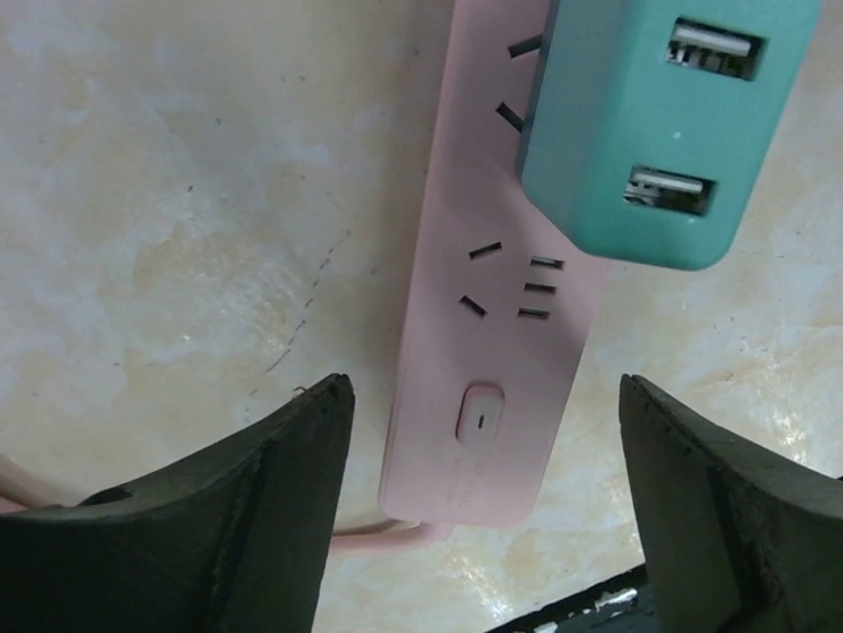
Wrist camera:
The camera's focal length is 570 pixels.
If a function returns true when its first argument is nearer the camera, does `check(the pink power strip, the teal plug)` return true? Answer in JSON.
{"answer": "no"}

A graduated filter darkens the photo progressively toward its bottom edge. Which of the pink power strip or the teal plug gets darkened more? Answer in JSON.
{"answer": "the pink power strip"}

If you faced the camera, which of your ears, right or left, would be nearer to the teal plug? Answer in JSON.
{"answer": "left"}

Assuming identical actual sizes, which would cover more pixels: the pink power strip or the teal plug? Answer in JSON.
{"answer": "the teal plug"}

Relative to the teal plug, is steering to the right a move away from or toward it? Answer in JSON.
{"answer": "toward"}

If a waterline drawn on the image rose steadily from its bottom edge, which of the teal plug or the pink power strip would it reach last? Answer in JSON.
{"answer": "the teal plug"}

